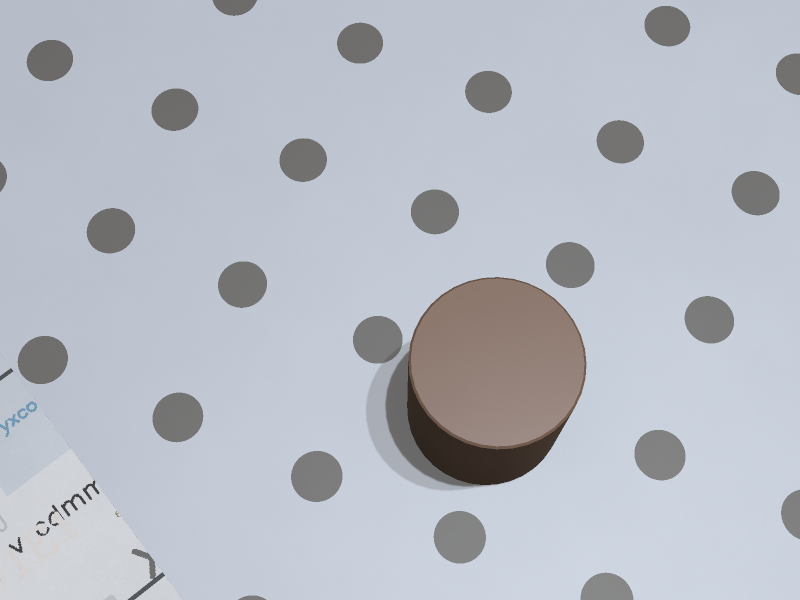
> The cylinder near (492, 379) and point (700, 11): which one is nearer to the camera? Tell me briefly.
the cylinder near (492, 379)
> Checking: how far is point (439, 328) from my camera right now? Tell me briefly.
It's roughly 34.4 cm from the lens.
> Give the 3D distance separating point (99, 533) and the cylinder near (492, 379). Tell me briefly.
Estimated: 13.3 cm.
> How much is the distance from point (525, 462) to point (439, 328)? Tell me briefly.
Close to 5.0 cm.
